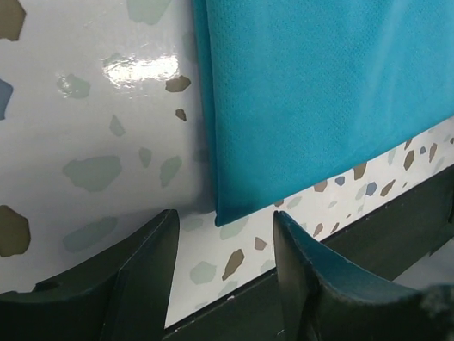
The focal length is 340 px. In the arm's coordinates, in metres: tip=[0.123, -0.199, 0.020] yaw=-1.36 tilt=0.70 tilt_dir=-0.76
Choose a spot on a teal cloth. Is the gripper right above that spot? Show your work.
Teal cloth: pixel (335, 54)
Going straight down, the gripper lands at: (212, 204)
Offset right in the image ≈ 0.067 m
Offset up in the image ≈ 0.062 m
Image right, in the arm's axes = (cos(yaw), sin(yaw)) = (cos(-1.36), sin(-1.36)) = (0.209, -0.978)
Image up, in the arm's axes = (-sin(yaw), cos(yaw)) = (0.978, 0.209)
Move = offset right · image right + offset up · image up = 0.067 · (0.209, -0.978) + 0.062 · (0.978, 0.209) = (0.075, -0.053) m
New position = tip + move = (0.123, -0.199) + (0.075, -0.053) = (0.198, -0.252) m
Length of the move = √(0.075² + (-0.053)²) = 0.092 m
Lined up (within 0.02 m)? 0.092 ≥ 0.02, so no
